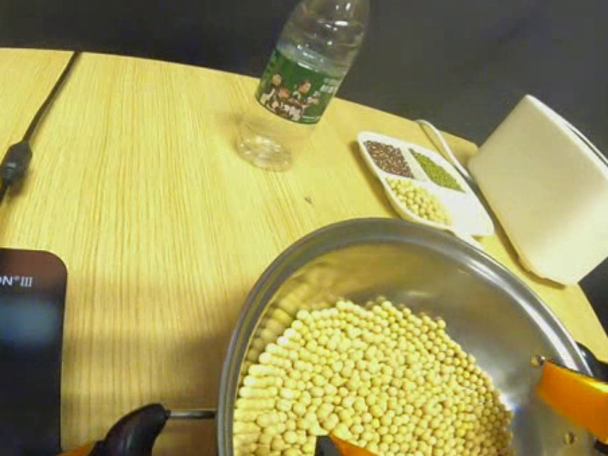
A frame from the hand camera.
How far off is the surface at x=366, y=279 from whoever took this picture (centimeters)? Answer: That's 26.9 cm.
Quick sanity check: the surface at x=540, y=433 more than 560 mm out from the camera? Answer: No
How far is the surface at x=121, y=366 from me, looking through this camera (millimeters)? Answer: Estimated at 191 mm.
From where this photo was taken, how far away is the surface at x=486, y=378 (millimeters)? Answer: Depth: 285 mm.
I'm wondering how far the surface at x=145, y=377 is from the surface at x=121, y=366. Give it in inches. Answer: 0.6 in
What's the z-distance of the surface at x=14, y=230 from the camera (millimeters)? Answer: About 219 mm.
